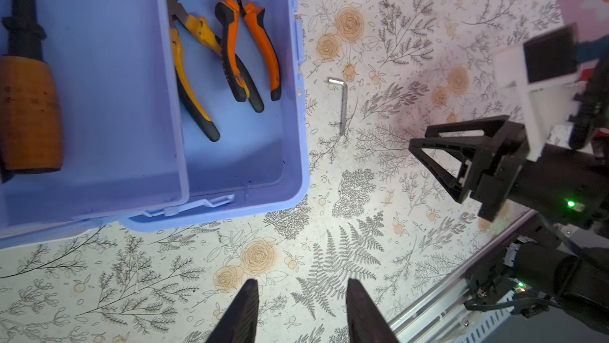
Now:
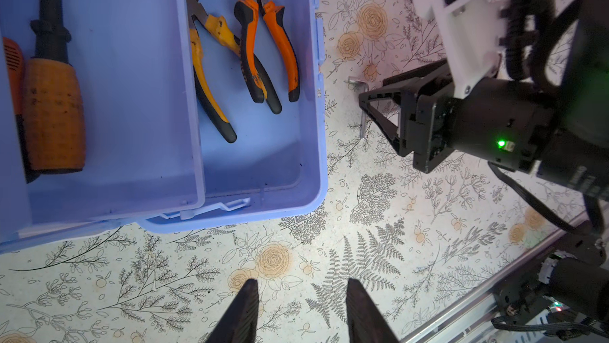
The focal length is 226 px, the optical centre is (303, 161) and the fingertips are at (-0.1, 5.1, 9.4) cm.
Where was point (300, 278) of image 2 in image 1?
[285, 273]
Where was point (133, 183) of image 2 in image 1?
[115, 182]
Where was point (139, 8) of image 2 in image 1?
[118, 7]
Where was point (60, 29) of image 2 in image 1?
[34, 27]
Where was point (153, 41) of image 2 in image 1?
[133, 41]
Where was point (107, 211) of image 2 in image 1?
[88, 210]
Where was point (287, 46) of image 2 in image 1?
[268, 46]
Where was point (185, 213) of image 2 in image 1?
[170, 210]
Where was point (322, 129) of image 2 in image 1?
[304, 128]
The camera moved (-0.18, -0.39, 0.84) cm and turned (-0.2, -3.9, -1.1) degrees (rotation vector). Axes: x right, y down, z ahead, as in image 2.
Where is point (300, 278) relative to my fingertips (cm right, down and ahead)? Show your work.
Match in image 1: (285, 273)
Lens distortion: small
Corrected for the turn = (285, 273) rotated by (0.2, 3.9, 1.1) degrees = (298, 271)
Shift in y = 271 - 278 = -7 px, too small to triangulate
Depth by eye ≈ 27.3 cm
Right of the camera ≈ -0.4 cm
Down from the camera ≈ 13.2 cm
From the fingertips = (right, down, depth) - fingertips = (-0.4, 13.2, 27.3) - (-0.1, 5.1, 9.4) = (-0.3, 8.1, 17.9) cm
If I closed now, would that point be between the fingertips? no
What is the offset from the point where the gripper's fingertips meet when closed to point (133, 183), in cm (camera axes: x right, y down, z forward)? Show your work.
Match in image 1: (115, 182)
Lens distortion: small
Corrected for the turn = (115, 182) rotated by (0.2, 3.9, 1.1) degrees = (139, 177)
Shift in x = 139 - 133 = 6 px, too small to triangulate
Depth by eye ≈ 16.4 cm
Right of the camera = (x - centre x) * depth / focal length = (133 - 303) * 16.4 / 226 = -12.3 cm
Down from the camera = (y - centre y) * depth / focal length = (183 - 161) * 16.4 / 226 = 1.6 cm
From the fingertips = (right, down, depth) - fingertips = (-12.3, 1.6, 16.4) - (-0.1, 5.1, 9.4) = (-12.2, -3.5, 7.0) cm
If I closed now, would that point be between the fingertips? no
